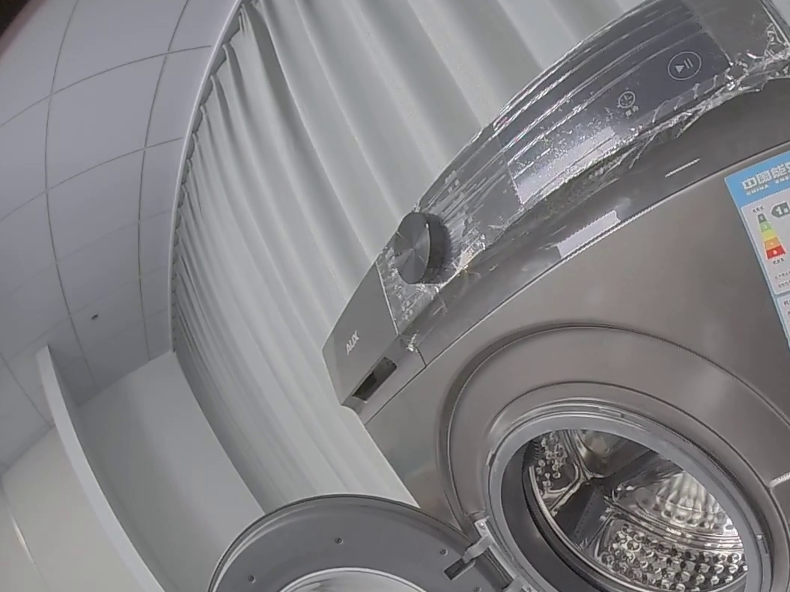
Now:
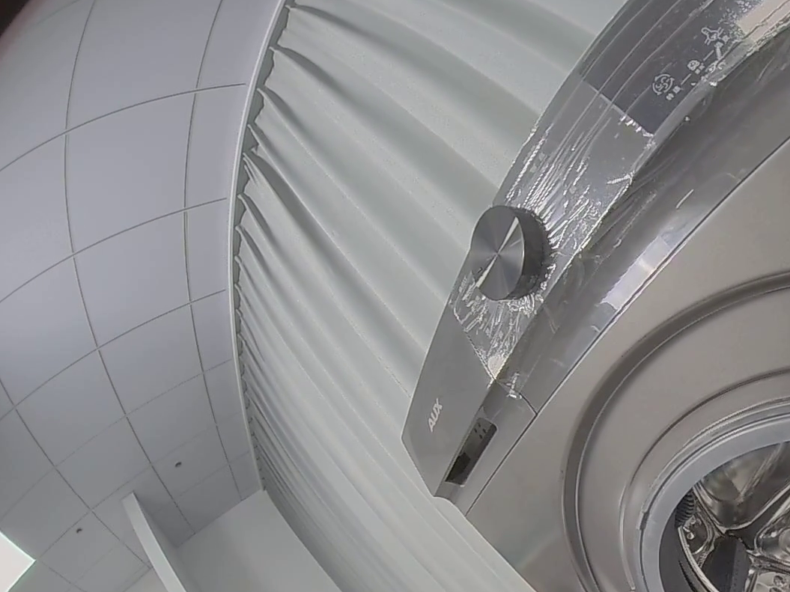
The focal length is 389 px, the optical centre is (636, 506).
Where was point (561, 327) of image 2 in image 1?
[449, 312]
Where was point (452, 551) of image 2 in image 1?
[353, 446]
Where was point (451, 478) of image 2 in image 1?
[358, 394]
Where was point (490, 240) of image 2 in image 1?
[409, 237]
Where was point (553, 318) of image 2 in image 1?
[444, 304]
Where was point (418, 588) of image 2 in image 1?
[313, 476]
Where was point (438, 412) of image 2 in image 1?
[355, 341]
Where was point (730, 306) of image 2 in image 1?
[557, 332]
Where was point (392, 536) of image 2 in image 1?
[296, 421]
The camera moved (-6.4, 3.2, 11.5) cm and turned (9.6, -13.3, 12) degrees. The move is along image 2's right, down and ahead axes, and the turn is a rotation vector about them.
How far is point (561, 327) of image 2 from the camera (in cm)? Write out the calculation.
Same point in image 1: (449, 312)
Lens distortion: too large to triangulate
Depth ≈ 23.6 cm
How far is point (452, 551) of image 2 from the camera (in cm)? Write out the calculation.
Same point in image 1: (353, 446)
Lens distortion: too large to triangulate
Depth ≈ 158.2 cm
